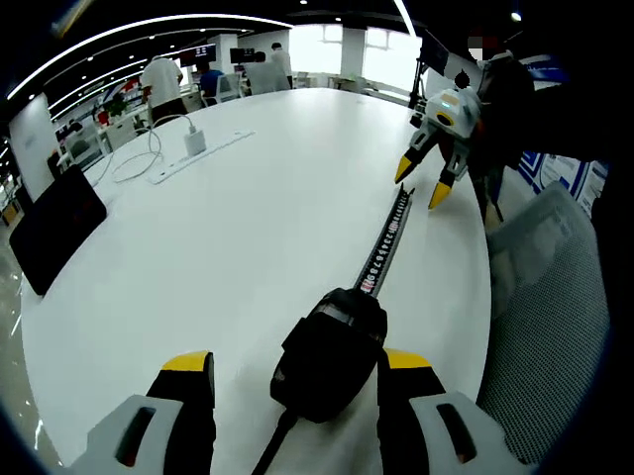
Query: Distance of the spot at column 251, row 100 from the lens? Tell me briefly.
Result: 0.867 metres.
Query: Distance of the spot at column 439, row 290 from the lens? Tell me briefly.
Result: 0.205 metres.
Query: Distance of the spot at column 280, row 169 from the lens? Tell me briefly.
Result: 0.347 metres.
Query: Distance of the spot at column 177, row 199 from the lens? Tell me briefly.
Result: 0.288 metres.
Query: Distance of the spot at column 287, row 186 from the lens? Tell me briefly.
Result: 0.312 metres.
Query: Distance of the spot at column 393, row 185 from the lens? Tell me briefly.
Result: 0.340 metres.
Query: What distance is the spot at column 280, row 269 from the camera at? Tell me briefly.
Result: It's 0.214 metres away.
